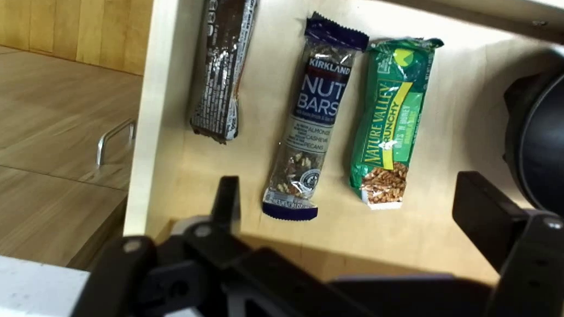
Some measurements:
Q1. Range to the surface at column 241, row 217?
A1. 33.7 cm

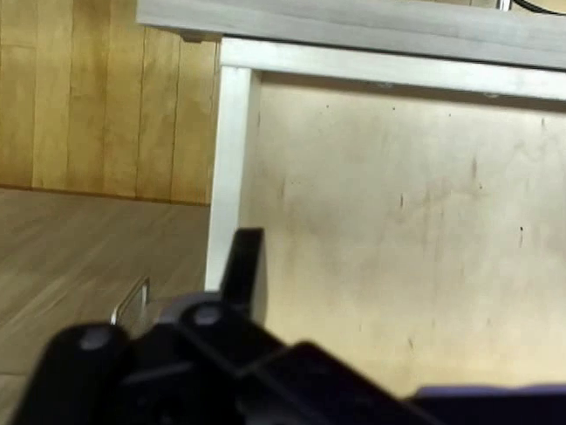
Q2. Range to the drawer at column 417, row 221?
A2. 37.5 cm

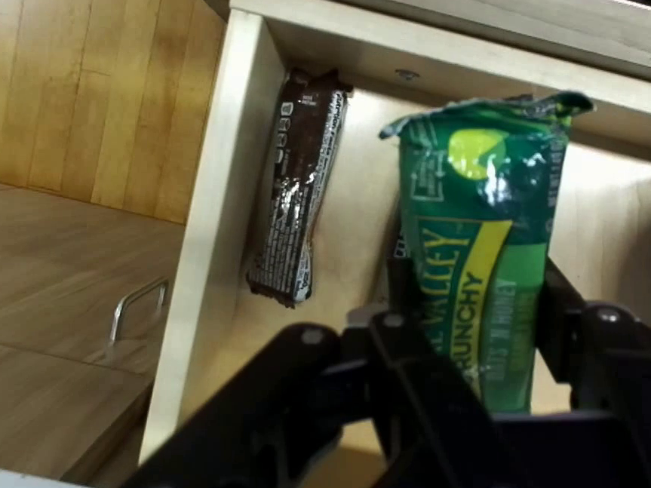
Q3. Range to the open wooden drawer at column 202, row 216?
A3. 23.9 cm

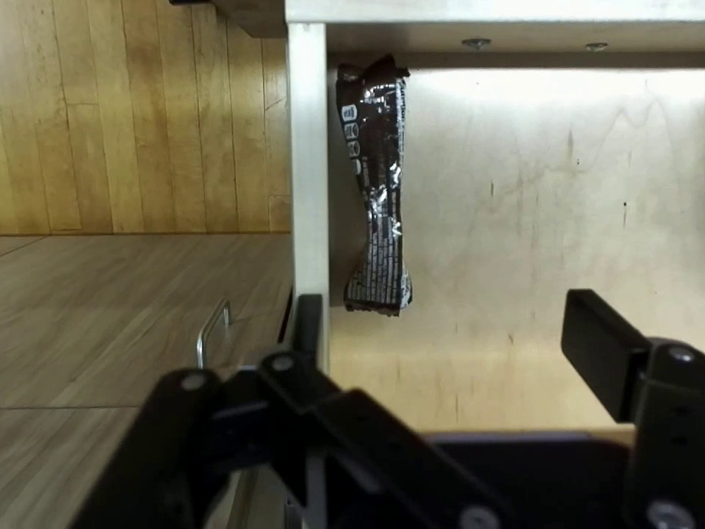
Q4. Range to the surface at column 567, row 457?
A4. 9.2 cm

